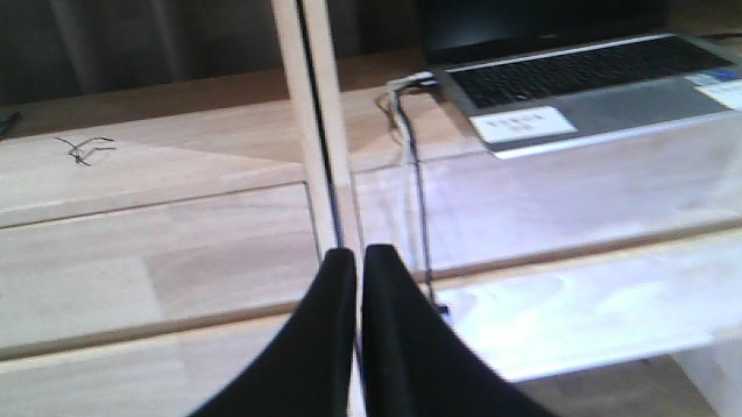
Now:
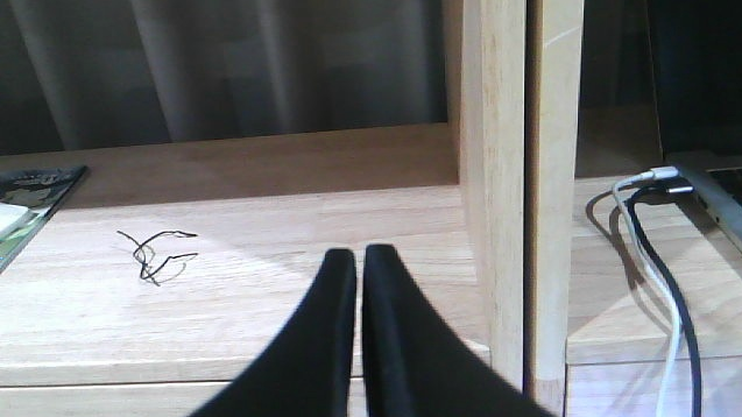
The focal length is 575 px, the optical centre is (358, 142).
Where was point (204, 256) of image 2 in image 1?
[120, 149]
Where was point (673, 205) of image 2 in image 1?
[427, 93]
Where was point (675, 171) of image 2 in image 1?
[428, 74]
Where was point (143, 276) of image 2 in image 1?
[78, 162]
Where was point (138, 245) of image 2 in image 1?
[72, 146]
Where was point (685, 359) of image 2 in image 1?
[413, 160]
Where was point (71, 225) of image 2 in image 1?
[16, 145]
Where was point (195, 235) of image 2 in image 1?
[112, 140]
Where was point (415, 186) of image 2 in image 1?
[269, 101]
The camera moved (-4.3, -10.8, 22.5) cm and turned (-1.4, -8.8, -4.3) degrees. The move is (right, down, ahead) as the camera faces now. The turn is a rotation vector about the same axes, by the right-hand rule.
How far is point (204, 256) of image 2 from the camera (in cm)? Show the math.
Same point in image 1: (120, 149)
Lens distortion: small
Corrected for the turn = (120, 149) rotated by (1.4, 8.8, 4.3) degrees = (219, 121)
Shift in y = 121 - 256 = -135 px
Pixels from centre = 121 - 142 = -21 px
Depth = (focal length · move down - pixels from centre · move ahead) / shift = (575 · (-10.8) - (-21) · 22.5) / (-135) = (-6210 - (-472.5)) / (-135) = -5737.5 / (-135) = 42.5 cm
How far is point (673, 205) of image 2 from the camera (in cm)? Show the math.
Same point in image 1: (427, 93)
Lens distortion: small
Corrected for the turn = (427, 93) rotated by (1.4, 8.8, 4.3) degrees = (523, 86)
Shift in x = 523 - 673 = -150 px
Pixels from centre = 523 - 358 = 165 px
Depth = (focal length · move right - pixels from centre · move ahead) / shift = (575 · (-4.3) - 165 · 22.5) / (-150) = (-2472.5 - 3712.5) / (-150) = -6185 / (-150) = 41.2 cm
